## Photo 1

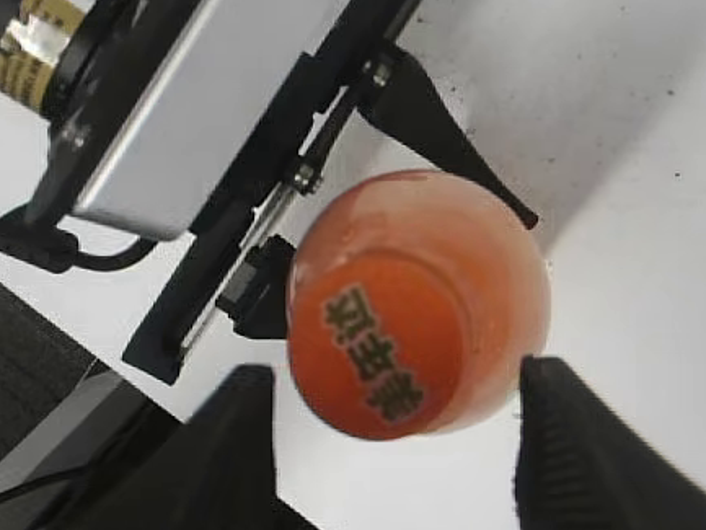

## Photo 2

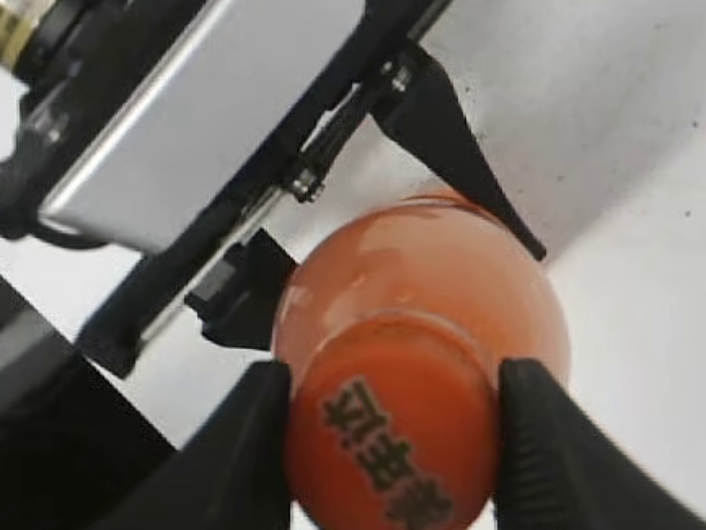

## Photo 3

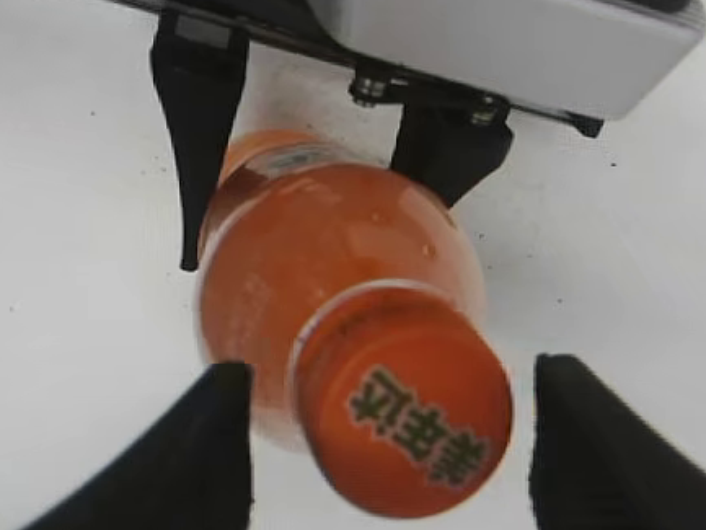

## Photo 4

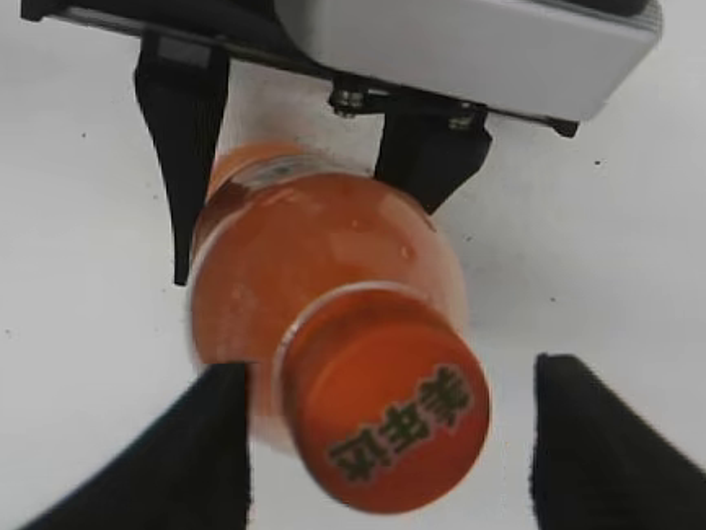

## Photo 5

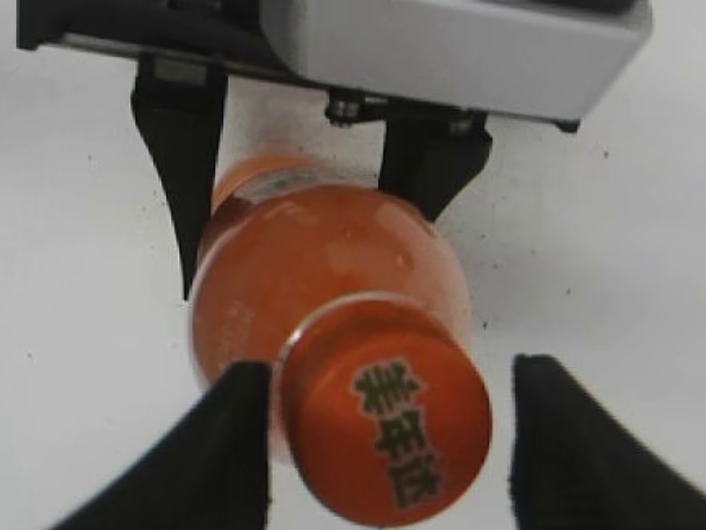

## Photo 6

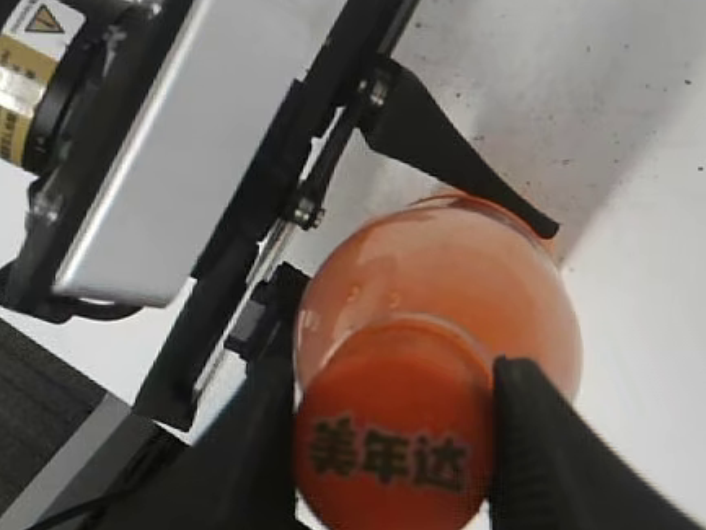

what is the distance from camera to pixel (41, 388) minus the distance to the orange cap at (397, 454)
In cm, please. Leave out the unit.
109.2
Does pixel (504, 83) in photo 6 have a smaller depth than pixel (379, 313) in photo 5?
no
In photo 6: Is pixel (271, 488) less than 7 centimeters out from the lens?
no
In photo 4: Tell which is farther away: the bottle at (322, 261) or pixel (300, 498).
pixel (300, 498)
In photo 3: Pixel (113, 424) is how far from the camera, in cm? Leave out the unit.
34.9
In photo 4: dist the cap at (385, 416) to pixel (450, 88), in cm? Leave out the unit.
7.0
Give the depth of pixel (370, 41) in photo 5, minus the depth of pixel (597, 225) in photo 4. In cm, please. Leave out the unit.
-23.5
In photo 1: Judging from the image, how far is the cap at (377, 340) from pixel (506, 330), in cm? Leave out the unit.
3.7
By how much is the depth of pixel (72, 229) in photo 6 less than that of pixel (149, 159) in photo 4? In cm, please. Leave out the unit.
17.9
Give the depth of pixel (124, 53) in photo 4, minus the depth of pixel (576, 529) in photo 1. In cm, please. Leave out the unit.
24.0
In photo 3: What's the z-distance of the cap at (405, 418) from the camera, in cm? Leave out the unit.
10.7
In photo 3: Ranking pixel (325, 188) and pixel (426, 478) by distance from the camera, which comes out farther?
pixel (325, 188)
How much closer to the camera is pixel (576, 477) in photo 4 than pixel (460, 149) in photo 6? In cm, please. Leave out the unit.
13.7
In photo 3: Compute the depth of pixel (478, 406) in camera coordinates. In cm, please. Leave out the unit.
10.9
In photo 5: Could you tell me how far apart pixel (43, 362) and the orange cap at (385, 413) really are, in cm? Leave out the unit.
26.7
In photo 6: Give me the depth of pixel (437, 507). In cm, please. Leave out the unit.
10.9
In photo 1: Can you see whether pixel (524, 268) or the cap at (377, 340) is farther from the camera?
pixel (524, 268)
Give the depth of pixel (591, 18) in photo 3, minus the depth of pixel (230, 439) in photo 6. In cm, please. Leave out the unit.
4.3
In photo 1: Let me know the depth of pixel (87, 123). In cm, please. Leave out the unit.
17.1
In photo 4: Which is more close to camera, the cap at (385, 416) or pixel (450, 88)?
cap at (385, 416)
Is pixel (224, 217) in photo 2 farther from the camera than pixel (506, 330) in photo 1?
yes
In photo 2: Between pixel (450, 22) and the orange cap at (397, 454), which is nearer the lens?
orange cap at (397, 454)
